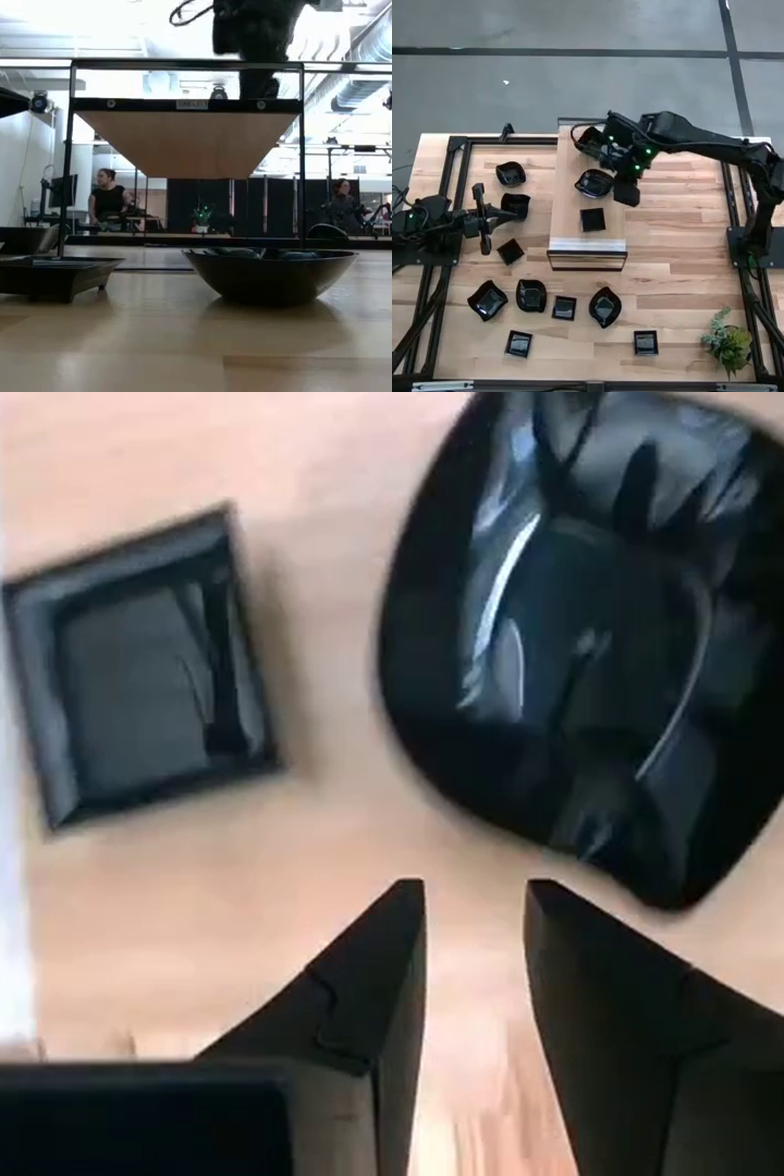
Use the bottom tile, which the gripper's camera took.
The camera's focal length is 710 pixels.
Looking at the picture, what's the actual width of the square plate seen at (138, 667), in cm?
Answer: ~5.6 centimetres.
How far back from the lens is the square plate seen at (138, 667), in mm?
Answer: ~167 millimetres.
